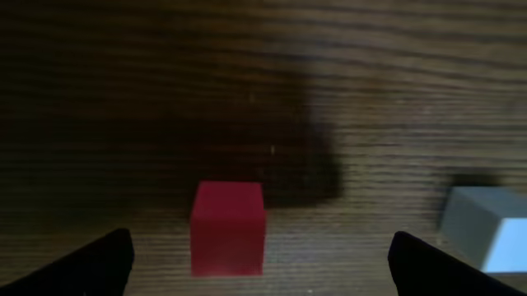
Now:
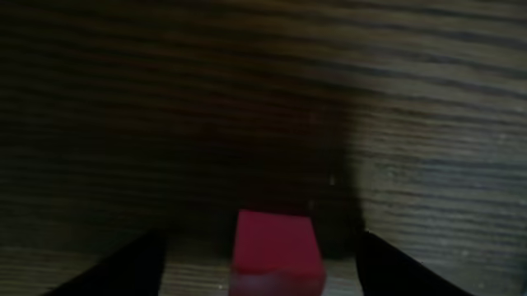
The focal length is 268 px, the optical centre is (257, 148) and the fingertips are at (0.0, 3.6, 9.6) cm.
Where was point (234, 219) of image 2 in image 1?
[195, 189]
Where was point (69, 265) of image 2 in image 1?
[52, 247]
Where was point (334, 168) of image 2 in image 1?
[277, 140]
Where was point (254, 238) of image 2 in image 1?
[211, 198]
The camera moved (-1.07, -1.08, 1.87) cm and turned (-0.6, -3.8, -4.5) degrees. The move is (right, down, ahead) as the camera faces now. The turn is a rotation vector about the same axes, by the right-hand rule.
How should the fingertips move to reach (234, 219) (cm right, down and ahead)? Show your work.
In image 1: (195, 189)
Lens distortion: small
Without the rotation = (195, 189) rotated by (0.6, 3.8, 4.5) degrees = (211, 181)
Disparity in y = 181 - 219 = -38 px
Pixels from centre = 181 - 148 = 33 px
Depth = (focal length · move down - pixels from centre · move ahead) / disparity = (268 · (-1.08) - 33 · 1.87) / (-38) = (-289.44 - 61.71) / (-38) = -351.15 / (-38) = 9.2 cm
Right of the camera = (x - centre x) · depth / focal length = (234 - 257) · 9.2 / 268 = -0.8 cm
Down from the camera = (y - centre y) · depth / focal length = (219 - 148) · 9.2 / 268 = 2.4 cm
Offset = (right, down, depth) - fingertips = (-0.8, 2.4, 9.2) - (0.0, 3.6, 9.6) = (-0.8, -1.2, -0.4) cm
Is that point where the fingertips would close? maybe
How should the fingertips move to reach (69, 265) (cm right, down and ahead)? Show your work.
In image 1: (52, 247)
Lens distortion: small
Without the rotation = (52, 247) rotated by (0.6, 3.8, 4.5) degrees = (73, 224)
Disparity in y = 224 - 265 = -41 px
Pixels from centre = 224 - 148 = 76 px
Depth = (focal length · move down - pixels from centre · move ahead) / disparity = (268 · (-1.08) - 76 · 1.87) / (-41) = (-289.44 - 142.12) / (-41) = -431.56 / (-41) = 10.5 cm
Right of the camera = (x - centre x) · depth / focal length = (69 - 257) · 10.5 / 268 = -7.4 cm
Down from the camera = (y - centre y) · depth / focal length = (265 - 148) · 10.5 / 268 = 4.6 cm
Offset = (right, down, depth) - fingertips = (-7.4, 4.6, 10.5) - (0.0, 3.6, 9.6) = (-7.4, 1.0, 0.9) cm
Is that point where the fingertips would close? no
